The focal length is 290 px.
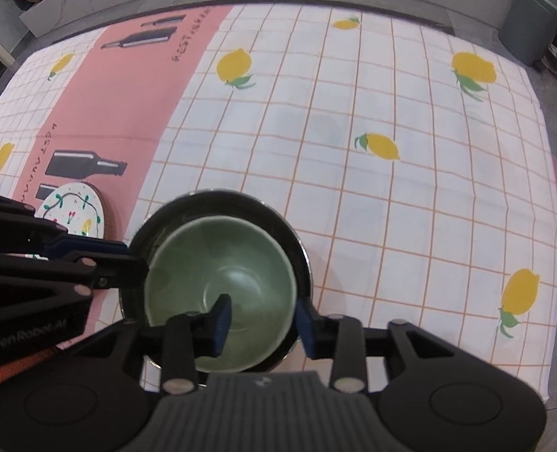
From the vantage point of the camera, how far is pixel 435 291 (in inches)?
9.75

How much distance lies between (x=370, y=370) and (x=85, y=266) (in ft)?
0.761

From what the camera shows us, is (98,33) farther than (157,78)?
Yes

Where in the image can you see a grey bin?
(528, 19)

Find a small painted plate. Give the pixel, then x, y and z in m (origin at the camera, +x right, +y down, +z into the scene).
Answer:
(74, 209), at (-0.247, -0.022, 0.290)

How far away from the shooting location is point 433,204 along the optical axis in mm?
272

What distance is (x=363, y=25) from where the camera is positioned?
359 millimetres

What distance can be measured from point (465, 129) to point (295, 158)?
0.220 m

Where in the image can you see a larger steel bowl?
[299,244]

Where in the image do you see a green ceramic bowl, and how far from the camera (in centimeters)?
[226, 283], 17.9 centimeters

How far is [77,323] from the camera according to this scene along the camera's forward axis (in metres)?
0.077

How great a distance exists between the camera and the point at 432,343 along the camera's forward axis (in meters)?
0.073

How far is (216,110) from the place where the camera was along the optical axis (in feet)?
1.082

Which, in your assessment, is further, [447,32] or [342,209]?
[447,32]

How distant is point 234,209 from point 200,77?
27.8 cm

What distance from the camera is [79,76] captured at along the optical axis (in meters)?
0.402

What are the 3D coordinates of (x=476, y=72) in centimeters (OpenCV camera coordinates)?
(30.3, -23.4, 31.8)

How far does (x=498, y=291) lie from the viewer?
23.8 centimetres

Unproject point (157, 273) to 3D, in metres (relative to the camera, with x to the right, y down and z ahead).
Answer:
(-0.073, 0.029, 0.162)

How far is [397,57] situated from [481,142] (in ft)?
0.533

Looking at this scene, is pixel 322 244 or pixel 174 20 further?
pixel 174 20
